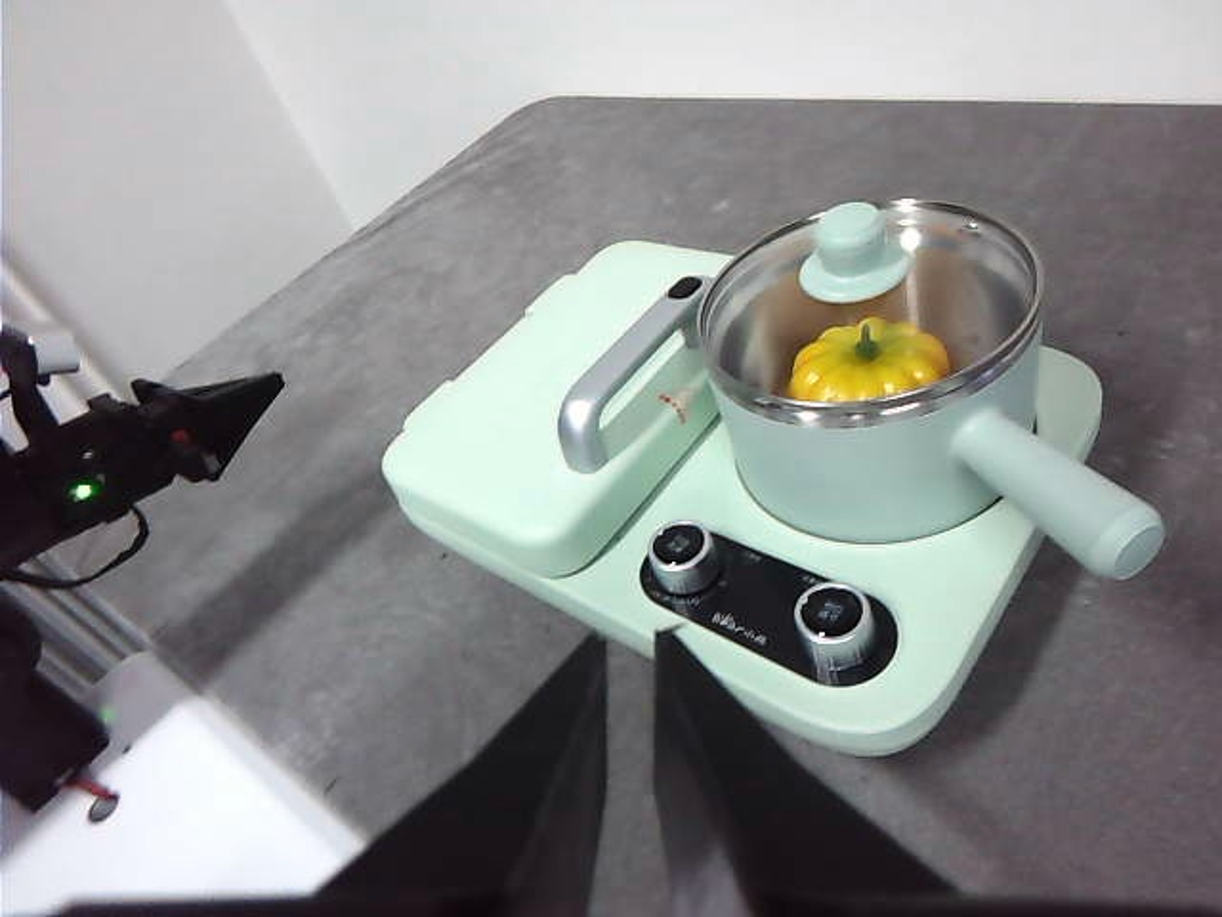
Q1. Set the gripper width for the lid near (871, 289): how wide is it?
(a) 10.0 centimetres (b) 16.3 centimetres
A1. a

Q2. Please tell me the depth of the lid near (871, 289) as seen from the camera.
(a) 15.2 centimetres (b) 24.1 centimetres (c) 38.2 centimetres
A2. c

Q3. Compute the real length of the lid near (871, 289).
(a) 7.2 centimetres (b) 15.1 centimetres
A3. b

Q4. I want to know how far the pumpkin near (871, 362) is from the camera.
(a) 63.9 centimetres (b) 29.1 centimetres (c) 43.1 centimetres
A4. c

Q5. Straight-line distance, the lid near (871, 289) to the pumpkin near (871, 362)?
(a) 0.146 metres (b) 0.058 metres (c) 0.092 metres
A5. b

